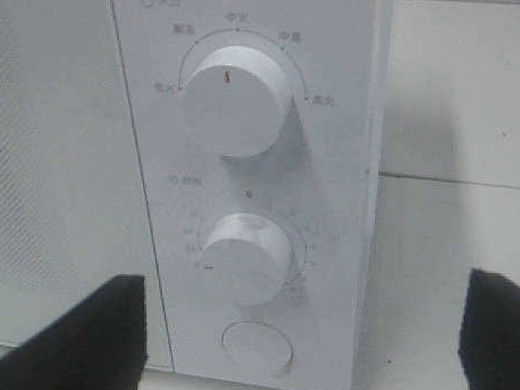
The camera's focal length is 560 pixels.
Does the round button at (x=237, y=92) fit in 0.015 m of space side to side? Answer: no
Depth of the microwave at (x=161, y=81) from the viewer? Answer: Approximately 0.214 m.
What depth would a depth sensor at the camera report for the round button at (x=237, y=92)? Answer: Depth: 0.192 m.
